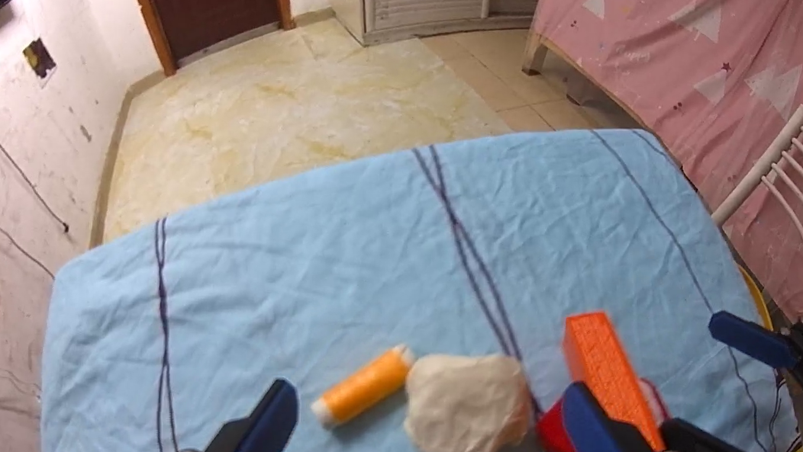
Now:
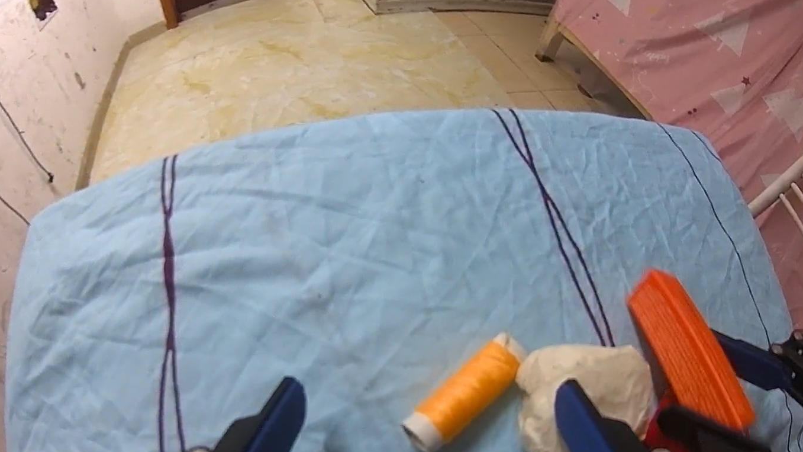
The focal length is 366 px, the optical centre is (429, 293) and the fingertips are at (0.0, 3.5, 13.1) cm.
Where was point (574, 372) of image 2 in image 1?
[434, 381]
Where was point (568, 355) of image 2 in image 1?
[432, 365]
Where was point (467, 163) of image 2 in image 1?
[383, 203]
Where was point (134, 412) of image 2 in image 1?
[140, 411]
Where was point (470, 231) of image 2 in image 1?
[382, 260]
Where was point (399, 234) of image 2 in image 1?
[325, 268]
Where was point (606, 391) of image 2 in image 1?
[464, 397]
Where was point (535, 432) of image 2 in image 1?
[409, 427]
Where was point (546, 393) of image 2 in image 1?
[417, 396]
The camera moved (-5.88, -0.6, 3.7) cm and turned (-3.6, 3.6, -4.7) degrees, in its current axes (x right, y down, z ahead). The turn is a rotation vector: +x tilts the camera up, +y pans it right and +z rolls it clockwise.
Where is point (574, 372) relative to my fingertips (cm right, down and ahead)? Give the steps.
Match in image 1: (434, 381)
Lens distortion: small
Without the rotation = (434, 381) rotated by (3.6, -3.6, 4.7) degrees = (405, 356)
Disparity in x = 405 - 574 = -169 px
Pixels from centre = 405 - 429 = -24 px
Depth = (focal length × move right - pixels from centre × move ahead) / disparity = (366 × (-5.88) - (-24) × 3.7) / (-169) = (-2152.08 - (-88.8)) / (-169) = -2063.28 / (-169) = 12.2 cm
Right of the camera ≈ 5.2 cm
Down from the camera ≈ 2.8 cm
Offset = (right, down, depth) - fingertips = (5.2, 2.8, 12.2) - (0.0, 3.5, 13.1) = (5.2, -0.7, -0.9) cm
Is that point where the fingertips would close? no
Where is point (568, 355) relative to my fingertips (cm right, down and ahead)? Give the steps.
Match in image 1: (432, 365)
Lens distortion: small
Without the rotation = (432, 365) rotated by (3.6, -3.6, 4.7) degrees = (404, 341)
Disparity in x = 404 - 568 = -164 px
Pixels from centre = 404 - 429 = -25 px
Depth = (focal length × move right - pixels from centre × move ahead) / disparity = (366 × (-5.88) - (-25) × 3.7) / (-164) = (-2152.08 - (-92.5)) / (-164) = -2059.58 / (-164) = 12.6 cm
Right of the camera ≈ 5.1 cm
Down from the camera ≈ 2.3 cm
Offset = (right, down, depth) - fingertips = (5.1, 2.3, 12.6) - (0.0, 3.5, 13.1) = (5.1, -1.2, -0.5) cm
Is that point where the fingertips would close? no
